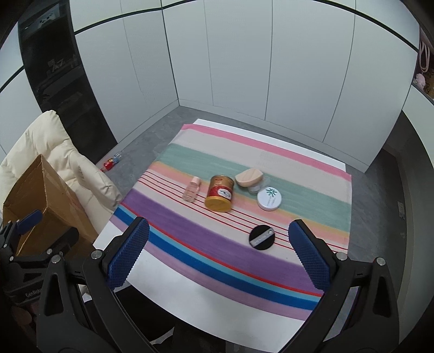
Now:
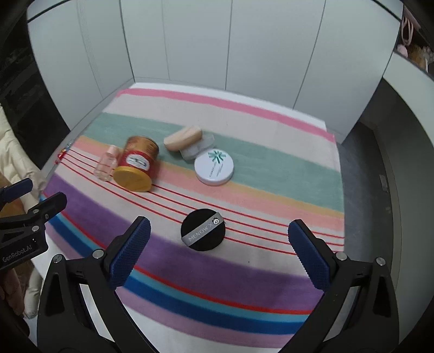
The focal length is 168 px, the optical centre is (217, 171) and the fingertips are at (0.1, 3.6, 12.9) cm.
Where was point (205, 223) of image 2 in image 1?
[263, 233]
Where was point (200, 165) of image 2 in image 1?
[261, 197]
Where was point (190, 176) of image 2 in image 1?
[253, 204]
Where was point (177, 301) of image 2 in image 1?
[244, 282]
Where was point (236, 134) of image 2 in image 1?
[283, 176]
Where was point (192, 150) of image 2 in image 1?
[256, 187]
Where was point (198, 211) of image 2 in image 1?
[259, 226]
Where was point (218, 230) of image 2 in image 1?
[270, 238]
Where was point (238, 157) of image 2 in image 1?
[284, 193]
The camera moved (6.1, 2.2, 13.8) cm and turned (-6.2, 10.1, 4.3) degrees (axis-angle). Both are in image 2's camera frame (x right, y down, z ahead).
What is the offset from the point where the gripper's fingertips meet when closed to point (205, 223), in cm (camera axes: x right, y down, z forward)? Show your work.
Match in image 1: (263, 233)
Lens distortion: too large to triangulate
Estimated depth ≈ 19.3 cm
Right of the camera ≈ -1.5 cm
Down from the camera ≈ 6.2 cm
From the fingertips = (right, down, depth) - fingertips = (-1.5, 6.2, 19.3) - (0.1, 3.6, 12.9) = (-1.6, 2.6, 6.4) cm
Would closing now pinch that exact spot? no
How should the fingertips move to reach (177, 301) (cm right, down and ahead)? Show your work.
Match in image 1: (244, 282)
Lens distortion: too large to triangulate
Estimated depth ≈ 14.9 cm
Right of the camera ≈ -4.7 cm
Down from the camera ≈ 15.4 cm
From the fingertips = (right, down, depth) - fingertips = (-4.7, 15.4, 14.9) - (0.1, 3.6, 12.9) = (-4.8, 11.8, 2.0) cm
Would closing now pinch that exact spot? no
